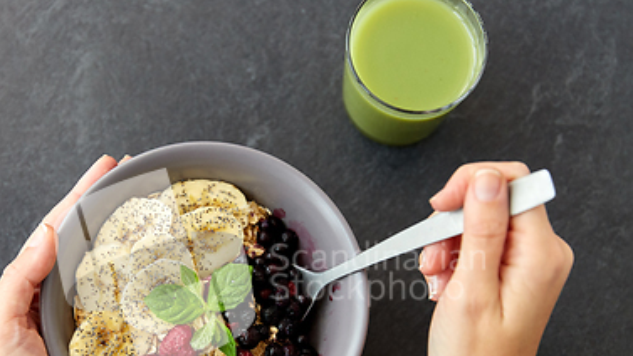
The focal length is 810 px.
physical length of the banana slice at column 207, row 197 = 4.5 cm
